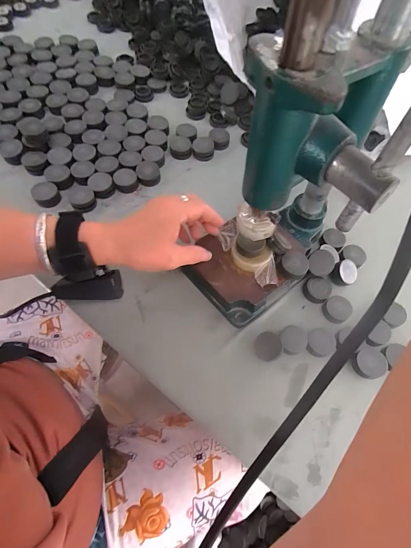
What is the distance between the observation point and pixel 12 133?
48.7cm

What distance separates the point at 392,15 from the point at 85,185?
373 millimetres

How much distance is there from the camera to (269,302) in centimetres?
34.6

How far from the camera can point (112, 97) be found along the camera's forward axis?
563 millimetres

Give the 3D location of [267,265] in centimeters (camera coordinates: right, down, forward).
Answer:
(7.4, -0.4, 33.5)

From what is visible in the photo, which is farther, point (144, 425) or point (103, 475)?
point (144, 425)

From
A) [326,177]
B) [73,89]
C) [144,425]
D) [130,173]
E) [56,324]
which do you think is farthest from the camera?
[73,89]

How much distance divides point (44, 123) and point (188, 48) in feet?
1.037

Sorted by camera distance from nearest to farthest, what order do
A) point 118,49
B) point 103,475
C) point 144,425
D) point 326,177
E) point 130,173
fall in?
point 326,177 < point 103,475 < point 144,425 < point 130,173 < point 118,49

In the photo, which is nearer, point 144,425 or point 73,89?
point 144,425

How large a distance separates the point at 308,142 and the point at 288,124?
2.2 cm

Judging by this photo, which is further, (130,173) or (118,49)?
(118,49)

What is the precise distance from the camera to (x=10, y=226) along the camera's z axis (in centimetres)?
28.2

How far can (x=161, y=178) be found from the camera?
0.476 metres

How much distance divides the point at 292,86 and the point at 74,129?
0.409 metres

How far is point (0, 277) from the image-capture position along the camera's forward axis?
0.301 metres

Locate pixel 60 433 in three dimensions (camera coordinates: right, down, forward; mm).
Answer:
(-146, 166, 271)

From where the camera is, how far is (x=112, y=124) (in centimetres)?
51.6

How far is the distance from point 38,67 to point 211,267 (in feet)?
1.641

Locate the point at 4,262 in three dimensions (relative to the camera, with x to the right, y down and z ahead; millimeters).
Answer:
(-183, -3, 283)

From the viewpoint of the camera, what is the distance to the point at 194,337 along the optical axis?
1.091ft

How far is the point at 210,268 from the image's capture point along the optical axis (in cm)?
34.4

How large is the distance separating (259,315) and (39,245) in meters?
0.239
